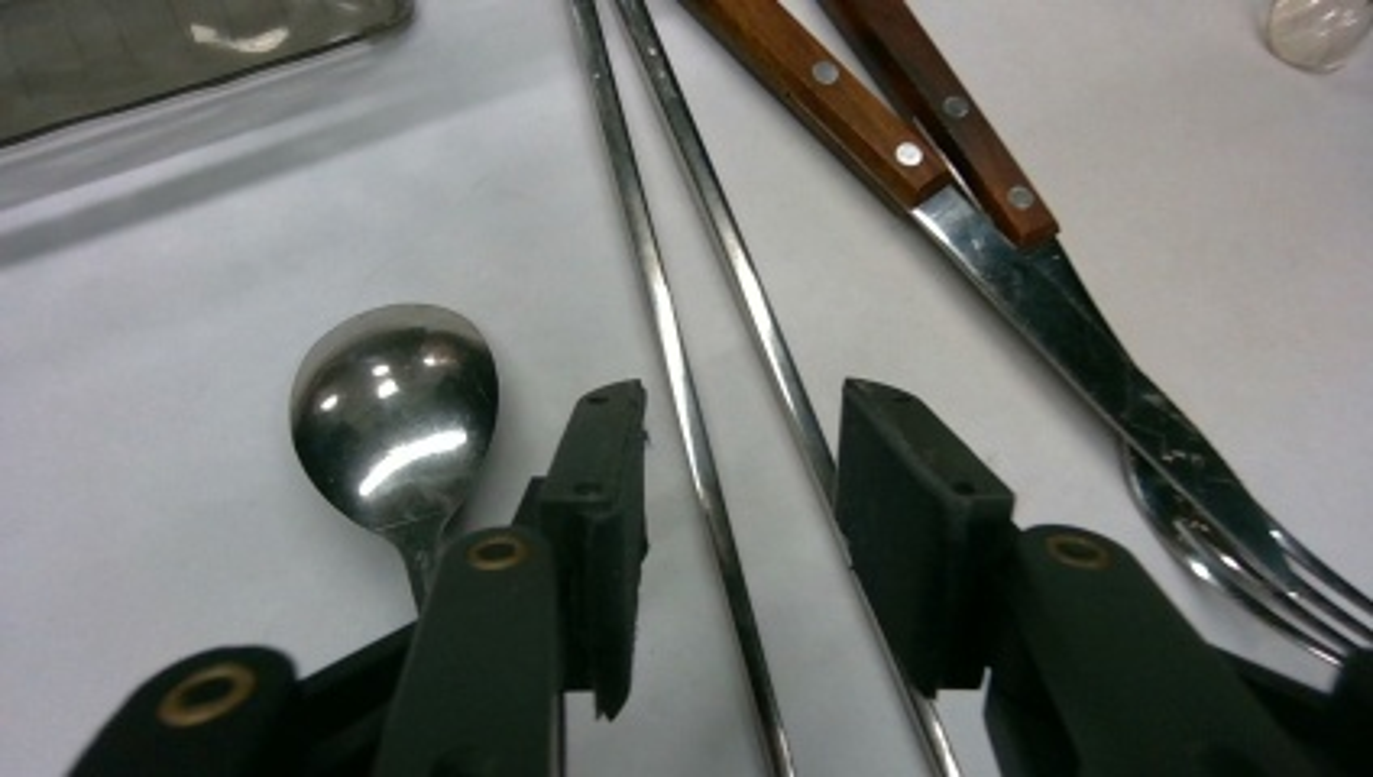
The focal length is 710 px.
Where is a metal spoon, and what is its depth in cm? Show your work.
Location: (393, 416)
Edge pixels: (293, 387), (477, 476)
Span in the image = √((477 - 293)² + (476 - 387)²) = 204 px
Physical span ≈ 3.8 cm
Distance from the camera = focal length × physical span / span in the image = 710 × 3.8 / 204 = 13.2 cm
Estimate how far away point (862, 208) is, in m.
0.164
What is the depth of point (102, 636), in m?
0.118
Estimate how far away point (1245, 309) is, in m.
0.168
